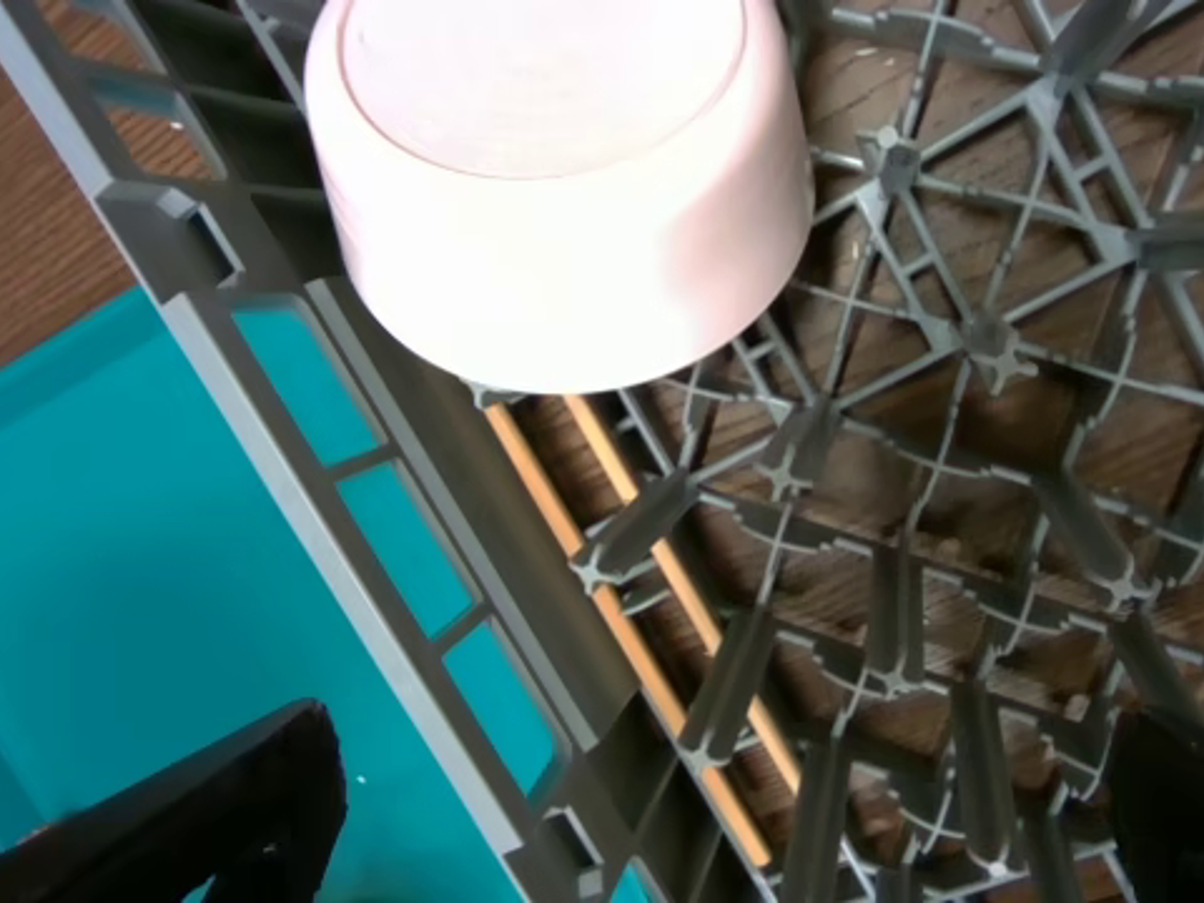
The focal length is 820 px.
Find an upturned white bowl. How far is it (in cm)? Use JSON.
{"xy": [560, 176], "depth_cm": 14.6}
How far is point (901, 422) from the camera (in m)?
0.254
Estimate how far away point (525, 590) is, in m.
0.253
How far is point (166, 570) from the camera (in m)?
0.339
